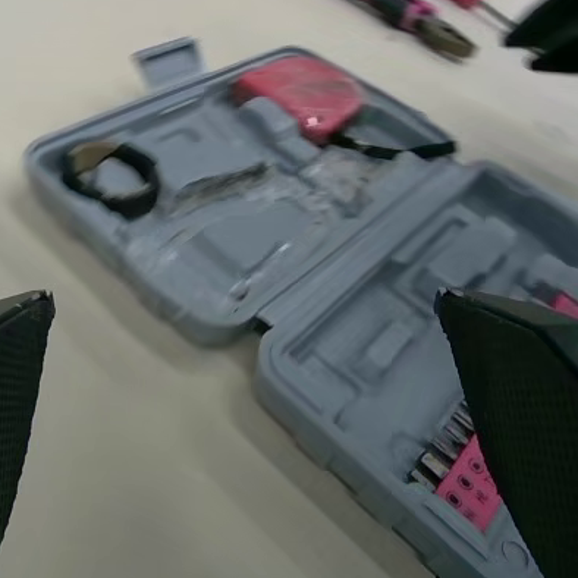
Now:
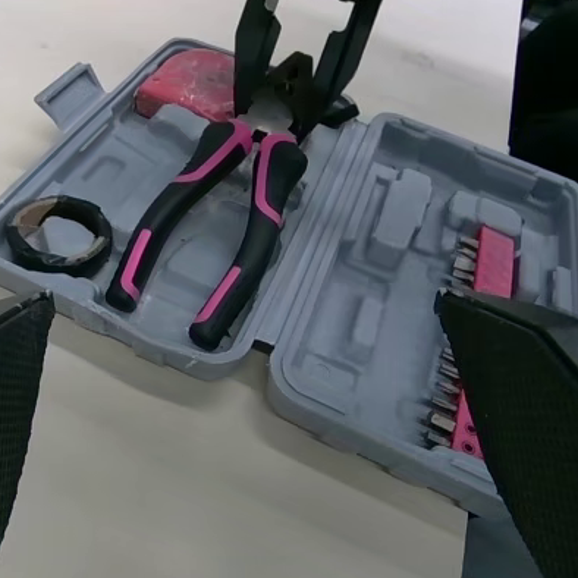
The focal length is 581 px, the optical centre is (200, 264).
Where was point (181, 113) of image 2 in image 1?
[270, 107]
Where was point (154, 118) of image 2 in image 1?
[244, 106]
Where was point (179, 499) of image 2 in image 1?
[122, 442]
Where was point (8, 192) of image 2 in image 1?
[76, 125]
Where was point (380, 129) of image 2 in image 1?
[475, 173]
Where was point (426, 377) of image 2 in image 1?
[436, 421]
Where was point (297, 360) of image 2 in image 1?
[295, 352]
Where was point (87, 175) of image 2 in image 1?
[162, 138]
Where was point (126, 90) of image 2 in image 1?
[226, 75]
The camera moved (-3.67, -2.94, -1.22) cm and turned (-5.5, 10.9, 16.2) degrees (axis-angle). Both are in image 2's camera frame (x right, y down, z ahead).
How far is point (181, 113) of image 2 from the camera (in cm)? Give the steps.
In image 1: (270, 107)
Lens distortion: small
Corrected for the turn = (270, 107) rotated by (5.5, -10.9, -16.2) degrees = (105, 47)
Disparity in x = 105 − 181 = -76 px
Pixels from centre = 105 − 200 = -95 px
Depth = (focal length × move right − pixels from centre × move ahead) ÷ disparity = (581 × (-3.67) − (-95) × (-1.22)) ÷ (-76) = (-2132.27 − 115.9) ÷ (-76) = -2248.17 ÷ (-76) = 29.6 cm
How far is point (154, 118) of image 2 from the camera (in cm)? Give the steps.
In image 1: (244, 106)
Lens distortion: small
Corrected for the turn = (244, 106) rotated by (5.5, -10.9, -16.2) degrees = (78, 52)
Disparity in x = 78 − 154 = -76 px
Pixels from centre = 78 − 200 = -122 px
Depth = (focal length × move right − pixels from centre × move ahead) ÷ disparity = (581 × (-3.67) − (-122) × (-1.22)) ÷ (-76) = (-2132.27 − 148.84) ÷ (-76) = -2281.11 ÷ (-76) = 30.0 cm
